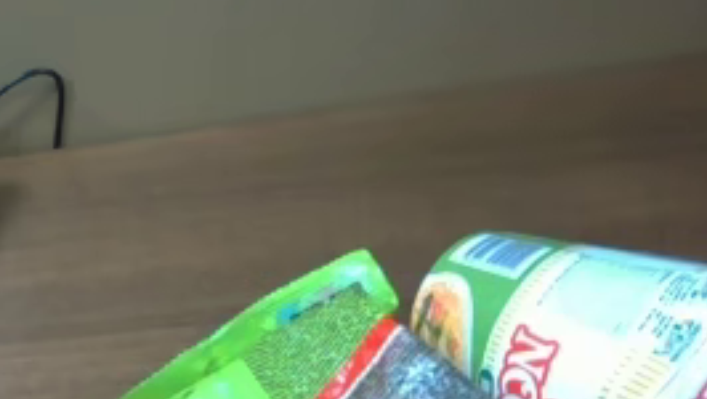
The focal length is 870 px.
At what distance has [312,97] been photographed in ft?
2.085

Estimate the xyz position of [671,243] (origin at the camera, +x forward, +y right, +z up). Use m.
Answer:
(0.466, 0.149, -0.020)

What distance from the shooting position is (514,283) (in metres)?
0.314

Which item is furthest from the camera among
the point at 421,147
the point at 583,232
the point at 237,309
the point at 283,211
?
the point at 421,147

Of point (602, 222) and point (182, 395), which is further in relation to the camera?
point (602, 222)

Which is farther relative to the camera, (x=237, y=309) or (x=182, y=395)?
(x=237, y=309)

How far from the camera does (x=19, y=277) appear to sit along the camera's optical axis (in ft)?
1.540

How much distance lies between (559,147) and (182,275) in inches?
9.66

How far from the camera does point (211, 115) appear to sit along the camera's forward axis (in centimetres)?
62.9

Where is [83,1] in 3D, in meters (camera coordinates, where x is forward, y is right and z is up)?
(0.571, -0.186, 0.137)

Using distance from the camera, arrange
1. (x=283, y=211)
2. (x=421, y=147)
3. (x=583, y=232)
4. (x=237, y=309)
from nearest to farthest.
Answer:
(x=237, y=309) < (x=583, y=232) < (x=283, y=211) < (x=421, y=147)

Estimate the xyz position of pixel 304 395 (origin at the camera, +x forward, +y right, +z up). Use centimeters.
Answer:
(30.3, -1.8, -6.7)

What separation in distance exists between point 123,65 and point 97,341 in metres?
0.251

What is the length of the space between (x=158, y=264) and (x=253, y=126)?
179mm

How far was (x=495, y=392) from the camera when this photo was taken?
300mm

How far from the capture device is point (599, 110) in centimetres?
60.1

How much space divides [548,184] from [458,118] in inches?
4.03

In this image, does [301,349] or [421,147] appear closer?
[301,349]

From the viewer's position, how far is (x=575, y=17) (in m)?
0.640

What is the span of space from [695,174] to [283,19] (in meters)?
0.267

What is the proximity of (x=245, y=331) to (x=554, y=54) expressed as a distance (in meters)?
0.395

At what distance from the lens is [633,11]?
0.645 m

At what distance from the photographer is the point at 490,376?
11.98 inches
